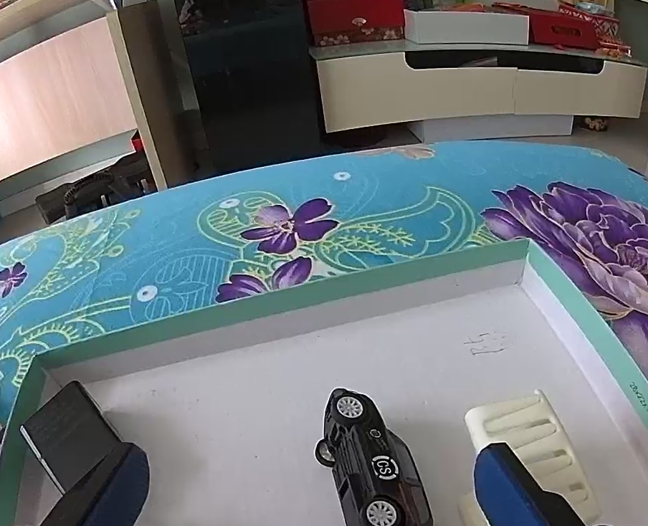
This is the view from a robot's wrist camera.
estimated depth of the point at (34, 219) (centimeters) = 138.9
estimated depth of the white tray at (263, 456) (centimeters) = 17.7
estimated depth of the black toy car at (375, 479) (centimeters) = 13.1
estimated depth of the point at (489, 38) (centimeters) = 122.0
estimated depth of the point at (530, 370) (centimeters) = 19.4
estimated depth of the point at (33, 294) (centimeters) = 29.0
